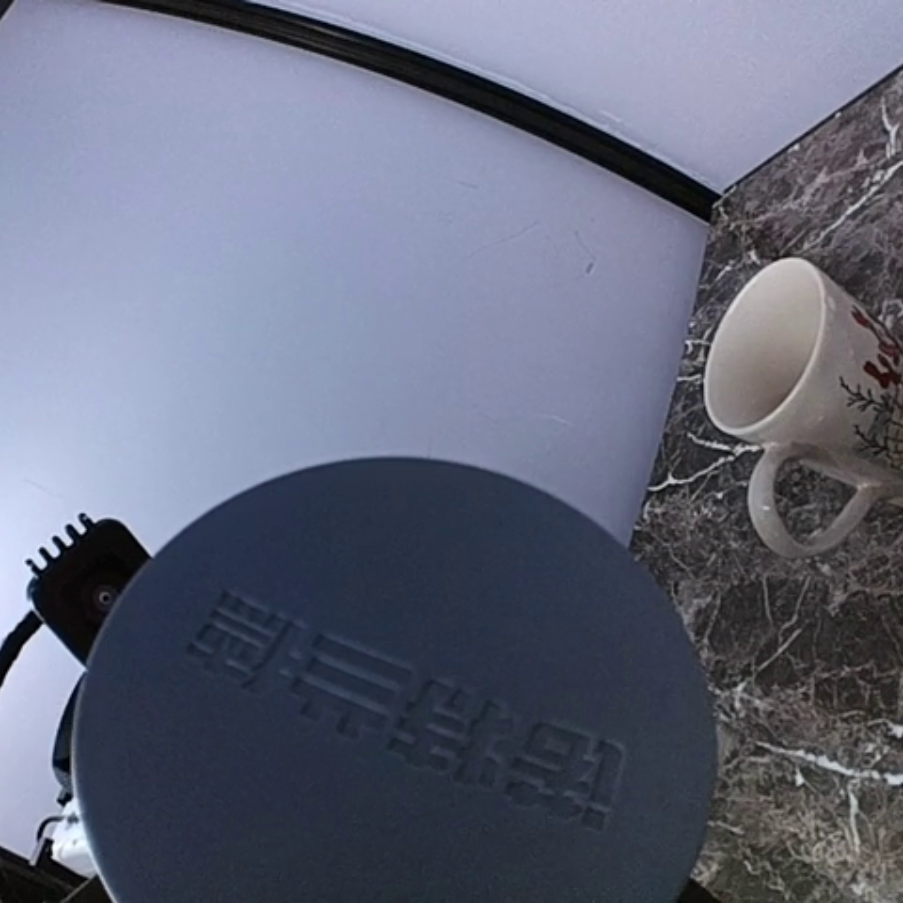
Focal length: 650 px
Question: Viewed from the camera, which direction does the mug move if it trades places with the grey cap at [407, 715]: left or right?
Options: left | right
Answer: left

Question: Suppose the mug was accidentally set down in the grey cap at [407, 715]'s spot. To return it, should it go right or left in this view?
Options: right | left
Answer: right

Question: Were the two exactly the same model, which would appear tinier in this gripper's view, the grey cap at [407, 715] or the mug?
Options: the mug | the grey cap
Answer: the mug

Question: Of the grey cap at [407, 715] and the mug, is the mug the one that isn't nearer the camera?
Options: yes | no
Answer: yes

